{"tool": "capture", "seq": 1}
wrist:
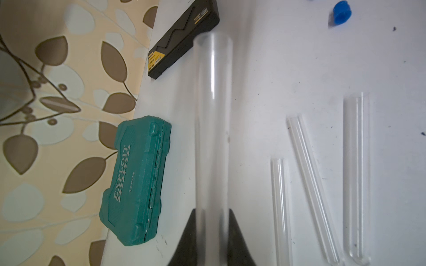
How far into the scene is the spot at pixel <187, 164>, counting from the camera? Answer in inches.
11.5 in.
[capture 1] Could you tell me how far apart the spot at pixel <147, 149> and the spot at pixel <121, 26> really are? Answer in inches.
17.4 in.
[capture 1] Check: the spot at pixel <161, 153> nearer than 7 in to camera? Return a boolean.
False
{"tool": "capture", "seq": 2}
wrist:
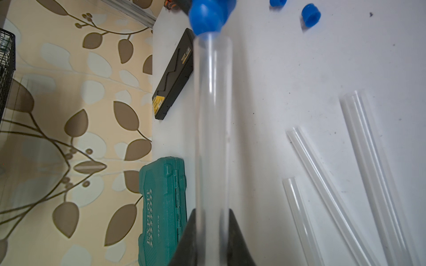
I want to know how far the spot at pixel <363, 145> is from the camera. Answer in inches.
5.3 in.
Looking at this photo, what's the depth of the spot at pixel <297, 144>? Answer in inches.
7.0 in.
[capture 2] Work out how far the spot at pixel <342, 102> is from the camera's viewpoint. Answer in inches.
5.9 in.
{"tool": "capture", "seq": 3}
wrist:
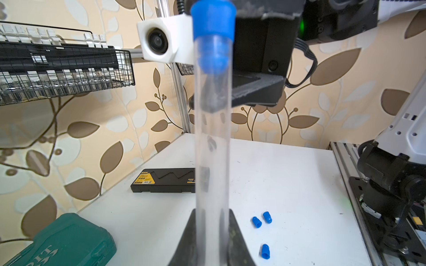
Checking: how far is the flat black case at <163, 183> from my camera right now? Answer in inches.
18.9 in.
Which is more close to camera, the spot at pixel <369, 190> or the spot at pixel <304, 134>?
The spot at pixel <369, 190>.
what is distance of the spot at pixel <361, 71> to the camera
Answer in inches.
19.4 in.
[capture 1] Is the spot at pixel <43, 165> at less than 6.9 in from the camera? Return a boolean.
False
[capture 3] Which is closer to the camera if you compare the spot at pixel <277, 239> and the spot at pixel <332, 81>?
The spot at pixel <277, 239>.
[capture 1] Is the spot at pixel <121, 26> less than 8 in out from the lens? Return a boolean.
False
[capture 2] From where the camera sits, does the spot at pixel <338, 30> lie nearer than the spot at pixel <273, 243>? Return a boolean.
True
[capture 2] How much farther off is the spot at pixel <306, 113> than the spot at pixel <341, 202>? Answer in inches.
1.2 in.
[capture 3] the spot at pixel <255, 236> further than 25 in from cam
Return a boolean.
False
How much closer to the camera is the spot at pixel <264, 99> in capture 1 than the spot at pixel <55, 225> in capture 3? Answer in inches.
5.1 in.
